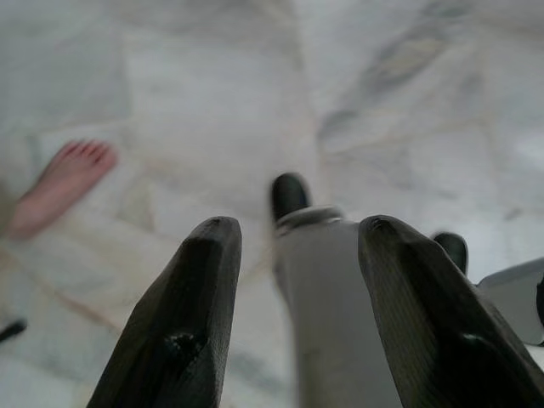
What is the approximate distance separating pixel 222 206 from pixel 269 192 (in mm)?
91

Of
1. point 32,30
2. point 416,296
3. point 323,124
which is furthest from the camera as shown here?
point 32,30

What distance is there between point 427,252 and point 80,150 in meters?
0.705

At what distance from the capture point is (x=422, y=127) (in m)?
0.641

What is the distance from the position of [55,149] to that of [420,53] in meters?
0.723

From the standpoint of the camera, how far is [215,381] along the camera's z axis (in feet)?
0.224

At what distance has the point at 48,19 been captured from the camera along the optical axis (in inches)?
31.14

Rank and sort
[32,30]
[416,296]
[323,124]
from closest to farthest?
[416,296] < [323,124] < [32,30]

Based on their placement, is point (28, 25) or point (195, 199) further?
point (28, 25)

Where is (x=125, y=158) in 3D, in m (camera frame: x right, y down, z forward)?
(-0.283, -0.082, 0.640)

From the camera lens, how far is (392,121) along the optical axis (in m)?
0.639

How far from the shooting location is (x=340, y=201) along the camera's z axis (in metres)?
0.639

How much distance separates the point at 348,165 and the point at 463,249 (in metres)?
0.255

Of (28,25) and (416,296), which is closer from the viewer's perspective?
(416,296)

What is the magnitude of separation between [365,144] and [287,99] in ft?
0.549

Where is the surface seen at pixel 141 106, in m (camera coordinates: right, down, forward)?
(-0.254, -0.181, 0.645)

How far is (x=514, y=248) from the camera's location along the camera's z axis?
64.5 centimetres

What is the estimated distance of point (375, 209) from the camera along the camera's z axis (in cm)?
63.9

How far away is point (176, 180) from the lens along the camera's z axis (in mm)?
639

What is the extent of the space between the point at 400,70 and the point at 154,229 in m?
0.554

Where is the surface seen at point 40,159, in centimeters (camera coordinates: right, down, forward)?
(-45.2, -8.2, 65.1)

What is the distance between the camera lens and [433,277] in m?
0.066

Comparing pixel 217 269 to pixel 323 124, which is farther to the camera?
pixel 323 124
